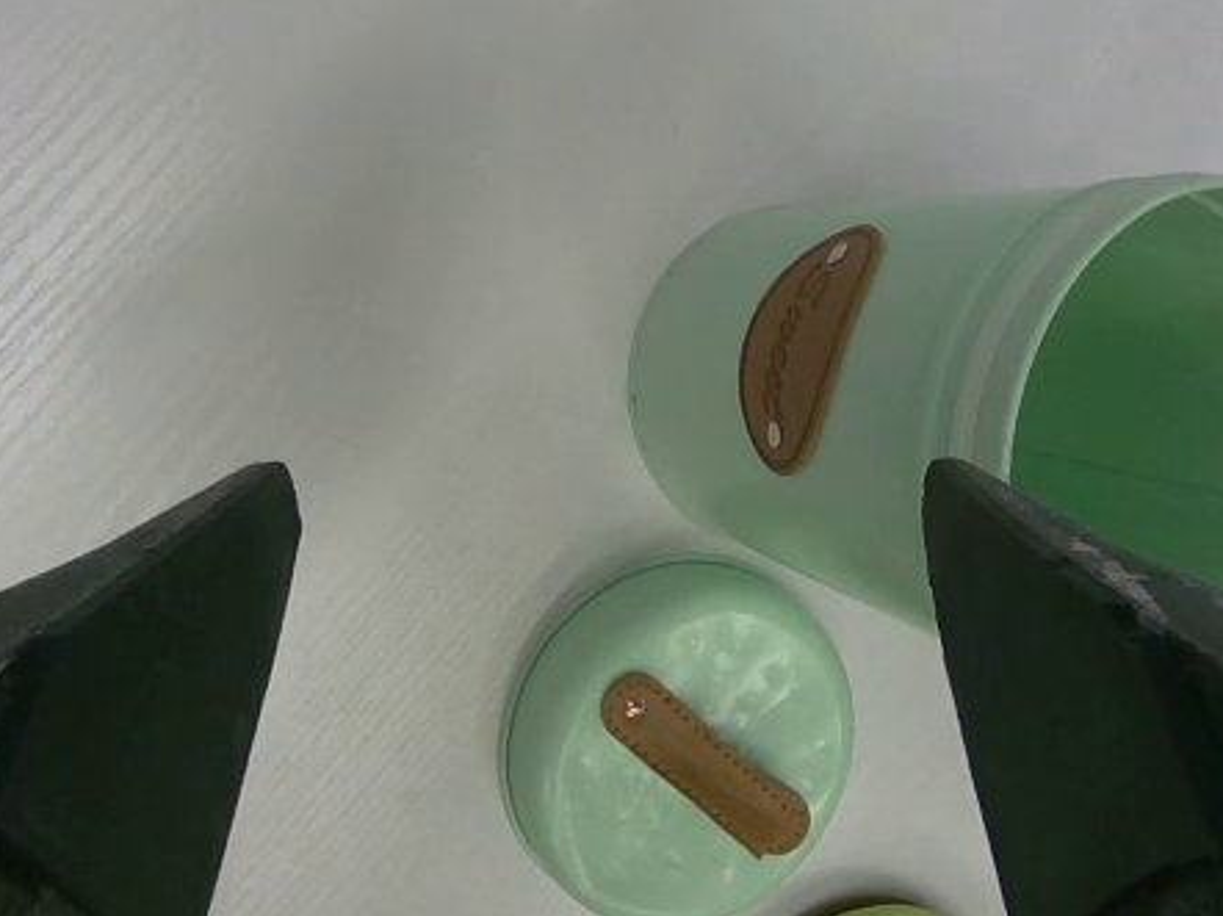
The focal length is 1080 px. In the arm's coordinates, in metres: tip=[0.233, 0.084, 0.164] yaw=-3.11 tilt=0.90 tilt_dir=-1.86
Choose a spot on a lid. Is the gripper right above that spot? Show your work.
Lid: at (693, 671)
Going straight down, the gripper lands at: (401, 397)
Offset right in the image ~ 0.077 m
Offset up in the image ~ -0.079 m
Image right, in the arm's axes = (cos(yaw), sin(yaw)) = (cos(-3.11), sin(-3.11)) = (-1.000, -0.032)
Image up, in the arm's axes = (-sin(yaw), cos(yaw)) = (0.032, -1.000)
Move = offset right * image right + offset up * image up = 0.077 * (-1.000, -0.032) + (-0.079) * (0.032, -1.000) = (-0.080, 0.077) m
New position = tip + move = (0.233, 0.084) + (-0.080, 0.077) = (0.153, 0.161) m
Length of the move = sqrt((-0.080)**2 + 0.077**2) = 0.111 m
Lined up (within 0.02 m)? 0.111 >= 0.02, so no
